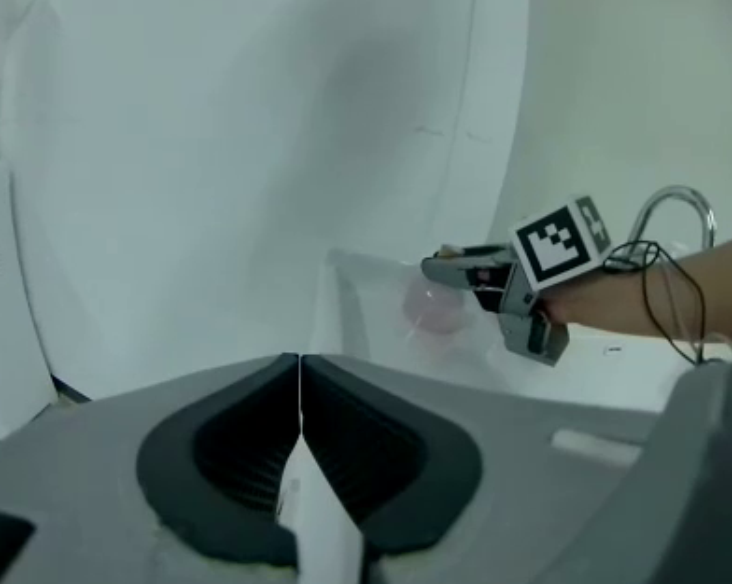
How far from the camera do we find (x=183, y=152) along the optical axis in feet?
1.14

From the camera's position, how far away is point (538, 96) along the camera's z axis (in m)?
0.49

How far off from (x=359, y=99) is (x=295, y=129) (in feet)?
0.34

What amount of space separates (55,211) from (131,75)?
14.86 inches

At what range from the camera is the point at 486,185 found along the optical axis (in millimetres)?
407

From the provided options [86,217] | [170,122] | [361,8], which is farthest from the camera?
[86,217]

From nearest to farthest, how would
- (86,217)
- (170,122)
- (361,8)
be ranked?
(361,8)
(170,122)
(86,217)

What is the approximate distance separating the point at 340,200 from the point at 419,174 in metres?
0.12

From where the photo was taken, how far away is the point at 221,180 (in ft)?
1.23

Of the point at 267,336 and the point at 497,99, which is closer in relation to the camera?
the point at 497,99

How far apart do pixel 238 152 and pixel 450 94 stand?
0.33 meters

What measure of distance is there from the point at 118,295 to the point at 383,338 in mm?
558

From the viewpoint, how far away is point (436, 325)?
1.229ft

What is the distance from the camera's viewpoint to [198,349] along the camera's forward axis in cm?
53.0

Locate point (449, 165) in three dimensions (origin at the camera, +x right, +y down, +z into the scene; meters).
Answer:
(0.128, -0.179, 0.389)

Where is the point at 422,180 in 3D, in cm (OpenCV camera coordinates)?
(8.9, -16.0, 39.7)

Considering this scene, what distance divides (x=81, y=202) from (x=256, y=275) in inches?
16.45

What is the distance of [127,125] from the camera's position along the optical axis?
314mm

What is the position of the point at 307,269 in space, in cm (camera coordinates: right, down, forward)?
(-9.4, -3.5, 45.1)

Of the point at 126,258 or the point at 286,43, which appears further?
the point at 126,258

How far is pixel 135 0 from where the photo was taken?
0.20m

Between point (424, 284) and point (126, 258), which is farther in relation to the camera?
point (126, 258)

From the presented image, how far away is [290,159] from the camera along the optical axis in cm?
36.9
